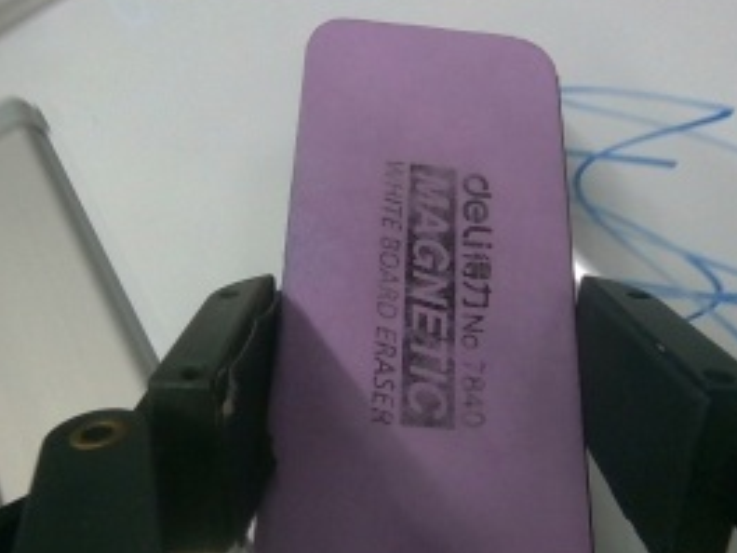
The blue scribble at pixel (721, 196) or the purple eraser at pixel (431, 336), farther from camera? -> The blue scribble, I'd say.
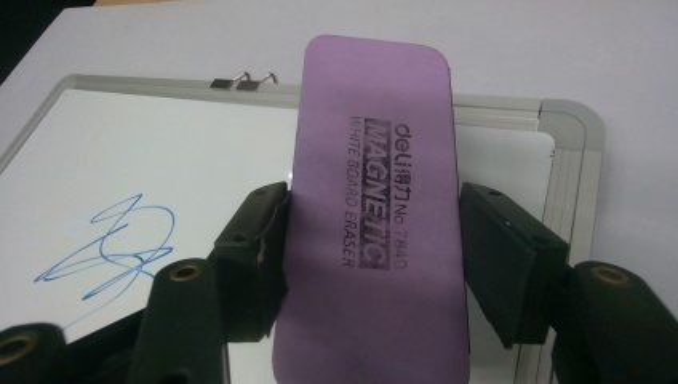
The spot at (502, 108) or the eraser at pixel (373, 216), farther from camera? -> The spot at (502, 108), I'd say.
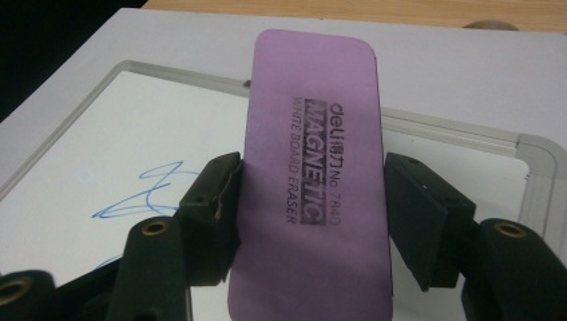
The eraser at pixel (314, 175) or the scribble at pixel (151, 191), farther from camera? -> The scribble, I'd say.
